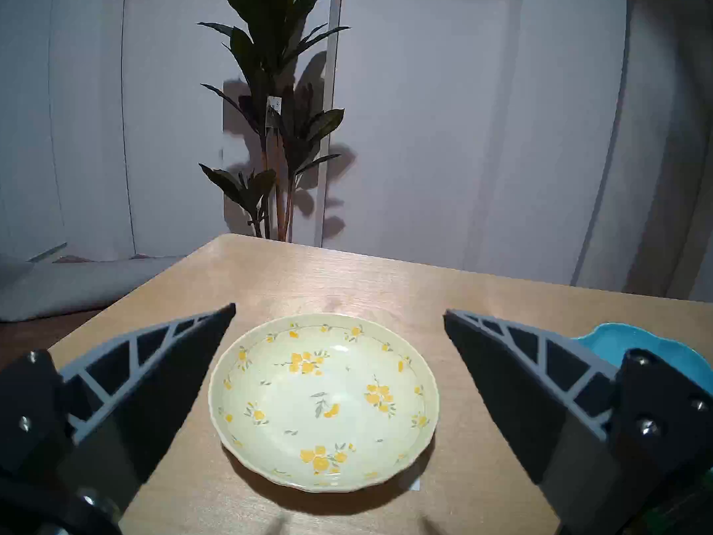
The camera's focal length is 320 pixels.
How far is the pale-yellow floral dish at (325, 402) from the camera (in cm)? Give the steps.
Physical size ≈ 17.2 cm
Edges: (209, 402), (439, 402)
Size in pixels = 439 - 209 = 230 px
Distance from the camera = focal length * physical size / size in pixels = 320 * 17.2 / 230 = 23.9 cm
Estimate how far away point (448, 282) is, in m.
0.493
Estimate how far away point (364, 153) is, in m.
1.657
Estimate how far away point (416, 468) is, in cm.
21.6
